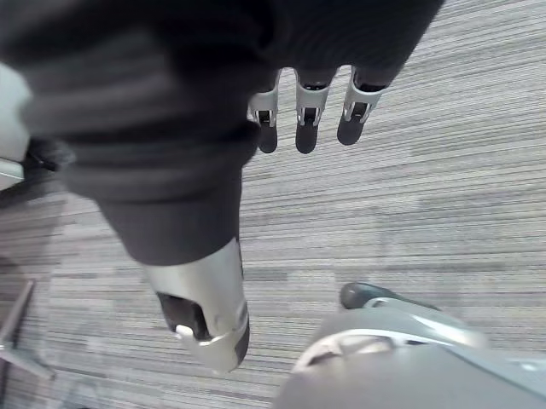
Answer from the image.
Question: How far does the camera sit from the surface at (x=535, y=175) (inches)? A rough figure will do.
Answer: Estimated at 18 in.

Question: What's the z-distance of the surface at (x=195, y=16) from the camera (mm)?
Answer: Somewhere near 39 mm.

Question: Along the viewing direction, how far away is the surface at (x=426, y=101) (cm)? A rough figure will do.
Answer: Around 56 cm.

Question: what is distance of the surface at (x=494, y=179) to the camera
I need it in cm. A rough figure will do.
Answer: Somewhere near 49 cm.

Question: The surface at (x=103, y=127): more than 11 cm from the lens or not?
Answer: No

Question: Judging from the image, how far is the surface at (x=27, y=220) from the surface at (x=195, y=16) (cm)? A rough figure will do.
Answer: It's about 129 cm.

